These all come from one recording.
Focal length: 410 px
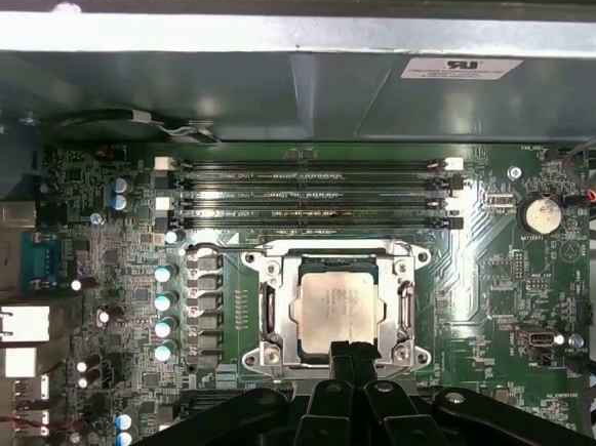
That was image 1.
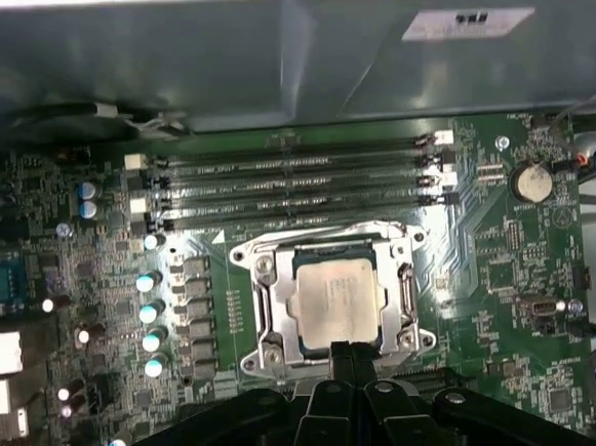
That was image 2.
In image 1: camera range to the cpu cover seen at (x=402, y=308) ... 0.218 m
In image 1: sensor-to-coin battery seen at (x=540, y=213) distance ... 0.221 m
